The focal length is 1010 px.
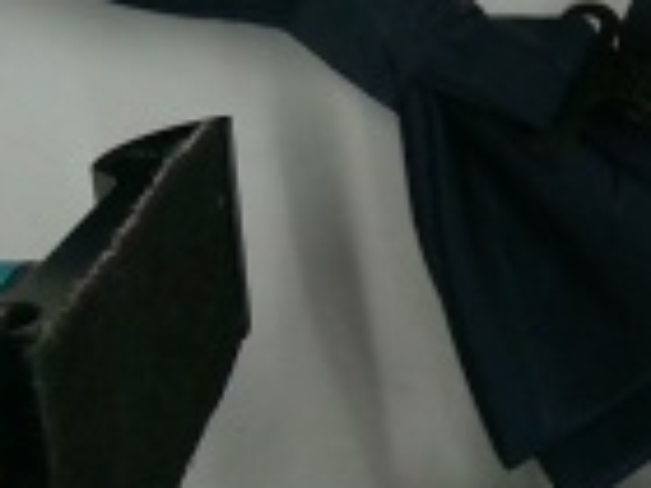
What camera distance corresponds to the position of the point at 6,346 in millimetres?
68

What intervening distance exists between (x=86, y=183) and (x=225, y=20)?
26 mm

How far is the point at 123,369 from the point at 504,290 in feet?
0.16

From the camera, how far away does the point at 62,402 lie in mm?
71

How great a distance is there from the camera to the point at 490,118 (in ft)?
0.36

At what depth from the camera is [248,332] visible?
12.6 centimetres

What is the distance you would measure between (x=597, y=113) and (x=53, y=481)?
0.07 meters

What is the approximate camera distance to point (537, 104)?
107 mm

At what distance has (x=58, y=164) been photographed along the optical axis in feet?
0.42

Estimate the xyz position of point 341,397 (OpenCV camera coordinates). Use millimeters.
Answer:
(3, 18, 126)

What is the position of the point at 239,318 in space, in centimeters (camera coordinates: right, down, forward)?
(-1.0, 0.9, 12.5)

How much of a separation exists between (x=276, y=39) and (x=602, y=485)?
0.07 meters

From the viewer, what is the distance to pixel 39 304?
0.07m

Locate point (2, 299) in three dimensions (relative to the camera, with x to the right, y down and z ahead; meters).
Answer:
(-0.021, 0.003, 0.073)

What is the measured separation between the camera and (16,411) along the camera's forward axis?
70 millimetres

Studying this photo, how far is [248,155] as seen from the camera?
127mm

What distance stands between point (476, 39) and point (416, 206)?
0.065ft
